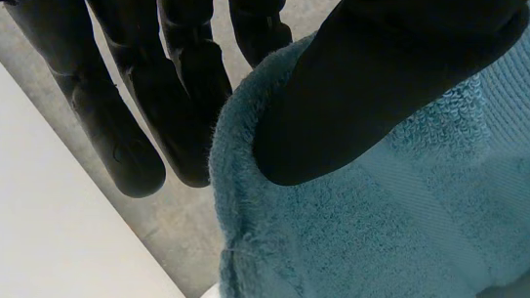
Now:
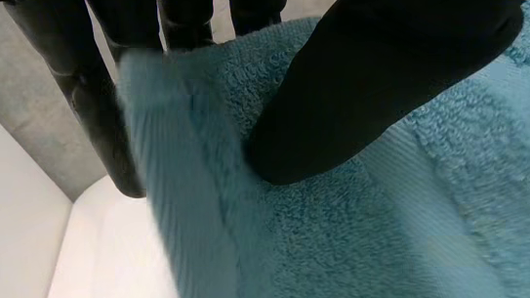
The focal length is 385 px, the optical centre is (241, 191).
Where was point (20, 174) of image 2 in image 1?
[147, 280]
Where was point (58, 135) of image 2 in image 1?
[181, 240]
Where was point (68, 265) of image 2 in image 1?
out of view
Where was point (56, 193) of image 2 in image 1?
[177, 295]
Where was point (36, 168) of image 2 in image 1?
[161, 272]
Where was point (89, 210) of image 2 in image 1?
out of view
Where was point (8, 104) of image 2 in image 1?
[141, 214]
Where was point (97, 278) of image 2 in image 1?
out of view
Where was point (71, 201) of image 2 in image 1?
out of view
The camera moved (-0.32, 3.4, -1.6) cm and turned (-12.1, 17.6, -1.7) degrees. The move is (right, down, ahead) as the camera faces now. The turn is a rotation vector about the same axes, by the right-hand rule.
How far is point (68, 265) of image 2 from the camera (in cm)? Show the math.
Match in image 1: out of view, so can't triangulate
Estimated depth ≈ 44.3 cm
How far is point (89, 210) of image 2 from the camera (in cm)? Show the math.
Match in image 1: out of view, so can't triangulate
Estimated depth ≈ 55.6 cm
